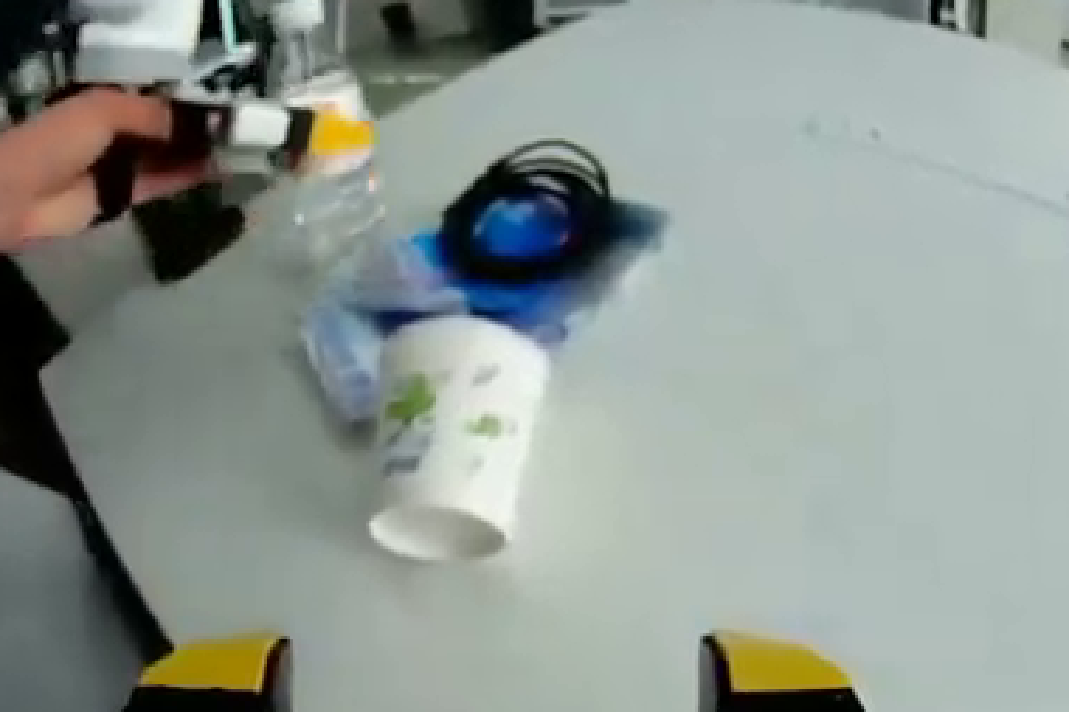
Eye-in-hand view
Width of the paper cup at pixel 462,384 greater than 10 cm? no
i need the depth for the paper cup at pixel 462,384 22.5 cm
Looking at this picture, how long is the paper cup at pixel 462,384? 9.6 cm
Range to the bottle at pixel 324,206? 37.9 cm
